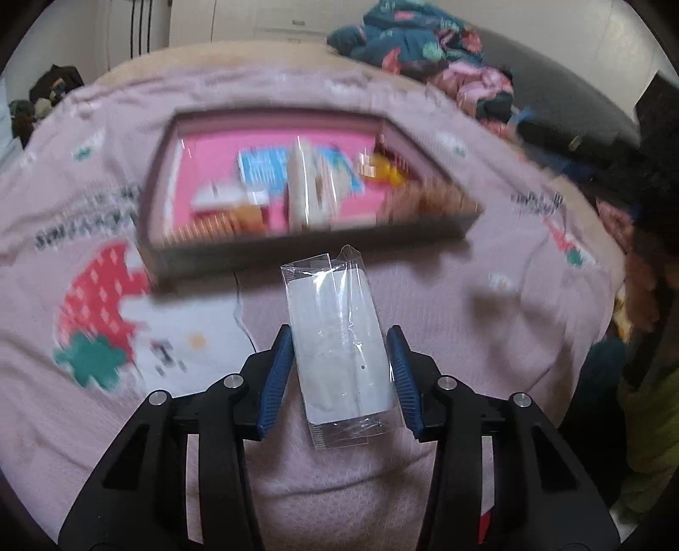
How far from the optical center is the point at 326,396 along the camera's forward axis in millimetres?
111

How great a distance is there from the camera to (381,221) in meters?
0.185

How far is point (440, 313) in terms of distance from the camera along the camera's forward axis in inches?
7.52

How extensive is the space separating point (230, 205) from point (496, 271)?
25.9cm

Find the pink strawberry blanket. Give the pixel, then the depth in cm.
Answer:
(487, 321), 19.6 cm

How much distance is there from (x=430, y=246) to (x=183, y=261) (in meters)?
0.208

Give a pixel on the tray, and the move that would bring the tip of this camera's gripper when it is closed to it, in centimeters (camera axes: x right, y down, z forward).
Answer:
[296,250], offset (-2.9, -4.8, 4.7)

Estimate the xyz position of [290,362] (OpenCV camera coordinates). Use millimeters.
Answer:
(-21, 40, 108)

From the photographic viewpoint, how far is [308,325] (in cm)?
12.9

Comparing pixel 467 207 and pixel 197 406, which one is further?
pixel 467 207

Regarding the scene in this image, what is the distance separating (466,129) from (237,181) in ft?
1.889

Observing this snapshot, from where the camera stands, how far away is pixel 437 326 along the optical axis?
0.597 ft

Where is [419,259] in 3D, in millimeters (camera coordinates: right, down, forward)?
(71, -10, 223)

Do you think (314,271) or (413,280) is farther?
(413,280)

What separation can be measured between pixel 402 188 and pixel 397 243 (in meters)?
0.050

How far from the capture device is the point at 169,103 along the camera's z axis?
0.950ft

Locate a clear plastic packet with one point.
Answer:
[341, 356]

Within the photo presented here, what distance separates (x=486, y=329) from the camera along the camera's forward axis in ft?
0.627

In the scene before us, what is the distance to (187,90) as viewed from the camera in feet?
1.051

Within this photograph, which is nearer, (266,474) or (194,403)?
(194,403)
